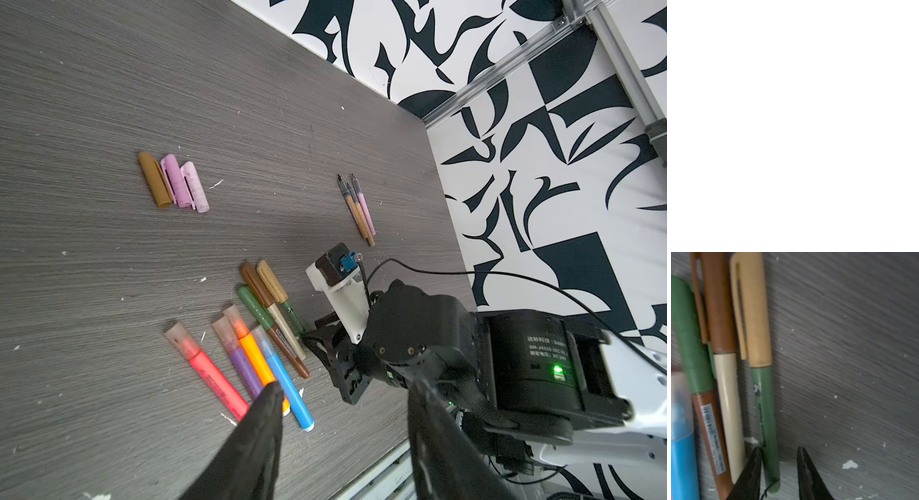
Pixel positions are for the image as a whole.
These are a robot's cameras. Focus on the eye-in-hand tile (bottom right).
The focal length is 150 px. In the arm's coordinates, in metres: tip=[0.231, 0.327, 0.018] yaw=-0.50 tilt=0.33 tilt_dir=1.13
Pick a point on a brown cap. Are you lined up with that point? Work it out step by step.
Brown cap: pixel (716, 294)
Going straight down, the gripper lands at: (779, 454)
Offset right in the picture ≈ -0.031 m
Offset up in the picture ≈ 0.089 m
Picture right, in the arm's axes = (cos(yaw), sin(yaw)) = (cos(-0.50), sin(-0.50)) = (0.878, -0.479)
Picture up, in the arm's axes = (-sin(yaw), cos(yaw)) = (0.479, 0.878)
Move = offset right · picture right + offset up · picture up = -0.031 · (0.878, -0.479) + 0.089 · (0.479, 0.878) = (0.015, 0.093) m
Target = tip + move = (0.231, 0.327) + (0.015, 0.093) = (0.246, 0.420) m
Length of the move = √(0.015² + 0.093²) = 0.094 m
Lined up (within 0.02 m)? 0.094 ≥ 0.02, so no
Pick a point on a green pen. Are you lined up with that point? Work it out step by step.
Green pen: pixel (764, 418)
Going straight down, the gripper lands at: (779, 454)
Offset right in the picture ≈ -0.009 m
Offset up in the picture ≈ 0.025 m
Picture right, in the arm's axes = (cos(yaw), sin(yaw)) = (cos(-0.50), sin(-0.50)) = (0.878, -0.479)
Picture up, in the arm's axes = (-sin(yaw), cos(yaw)) = (0.479, 0.878)
Move = offset right · picture right + offset up · picture up = -0.009 · (0.878, -0.479) + 0.025 · (0.479, 0.878) = (0.004, 0.026) m
Target = tip + move = (0.231, 0.327) + (0.004, 0.026) = (0.235, 0.353) m
Length of the move = √(0.004² + 0.026²) = 0.026 m
Lined up (within 0.02 m)? 0.026 ≥ 0.02, so no
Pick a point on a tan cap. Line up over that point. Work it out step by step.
Tan cap: pixel (753, 305)
Going straight down, the gripper lands at: (779, 454)
Offset right in the picture ≈ -0.013 m
Offset up in the picture ≈ 0.084 m
Picture right, in the arm's axes = (cos(yaw), sin(yaw)) = (cos(-0.50), sin(-0.50)) = (0.878, -0.479)
Picture up, in the arm's axes = (-sin(yaw), cos(yaw)) = (0.479, 0.878)
Move = offset right · picture right + offset up · picture up = -0.013 · (0.878, -0.479) + 0.084 · (0.479, 0.878) = (0.029, 0.080) m
Target = tip + move = (0.231, 0.327) + (0.029, 0.080) = (0.260, 0.407) m
Length of the move = √(0.029² + 0.080²) = 0.085 m
Lined up to begin with (within 0.02 m)? 0.085 ≥ 0.02, so no
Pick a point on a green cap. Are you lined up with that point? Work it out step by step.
Green cap: pixel (687, 333)
Going straight down, the gripper lands at: (779, 454)
Offset right in the picture ≈ -0.048 m
Offset up in the picture ≈ 0.071 m
Picture right, in the arm's axes = (cos(yaw), sin(yaw)) = (cos(-0.50), sin(-0.50)) = (0.878, -0.479)
Picture up, in the arm's axes = (-sin(yaw), cos(yaw)) = (0.479, 0.878)
Move = offset right · picture right + offset up · picture up = -0.048 · (0.878, -0.479) + 0.071 · (0.479, 0.878) = (-0.008, 0.085) m
Target = tip + move = (0.231, 0.327) + (-0.008, 0.085) = (0.223, 0.412) m
Length of the move = √((-0.008)² + 0.085²) = 0.085 m
Lined up (within 0.02 m)? 0.085 ≥ 0.02, so no
